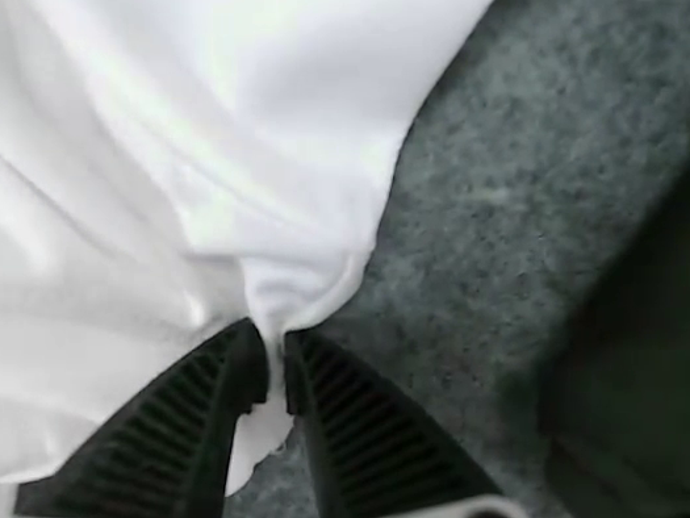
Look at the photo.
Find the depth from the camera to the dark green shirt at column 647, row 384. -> about 9.3 cm
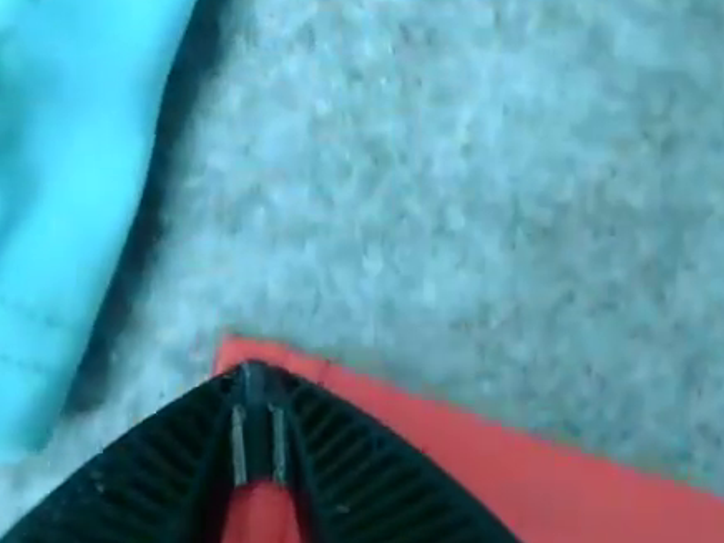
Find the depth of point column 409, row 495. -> about 9.6 cm
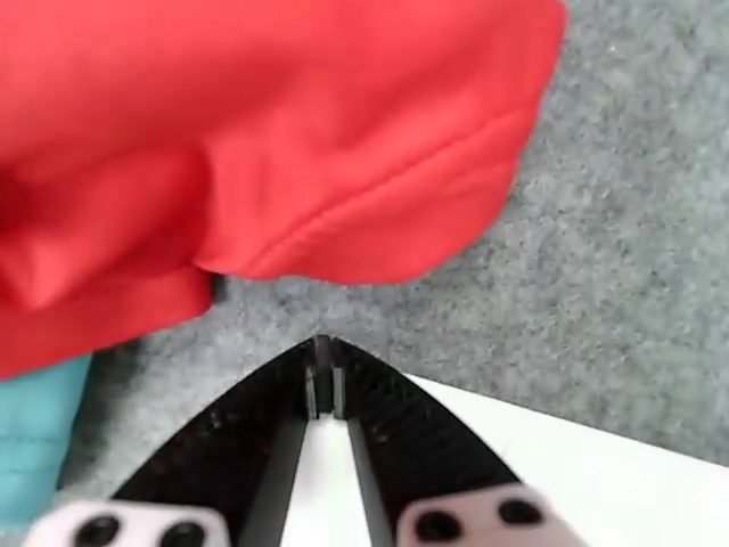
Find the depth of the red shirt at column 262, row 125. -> about 7.2 cm
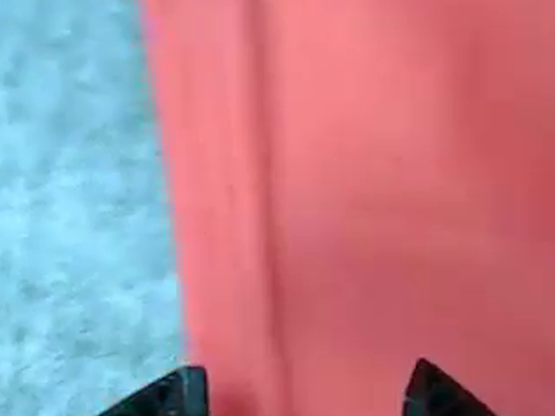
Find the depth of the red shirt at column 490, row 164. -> about 14.3 cm
